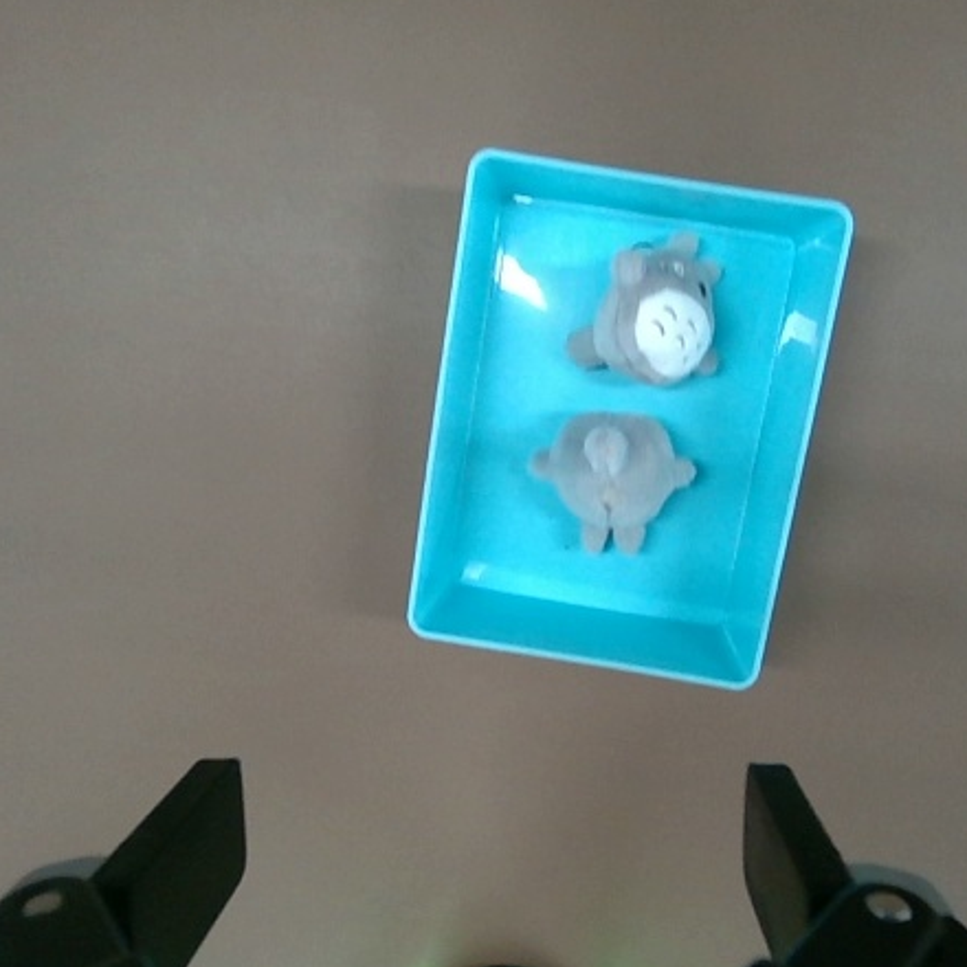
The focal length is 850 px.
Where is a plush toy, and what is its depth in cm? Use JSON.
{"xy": [616, 469], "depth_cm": 57.5}
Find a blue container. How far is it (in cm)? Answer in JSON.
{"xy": [504, 570], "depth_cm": 67.8}
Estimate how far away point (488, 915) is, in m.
0.731
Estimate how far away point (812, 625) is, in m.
0.674
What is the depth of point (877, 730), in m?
0.687
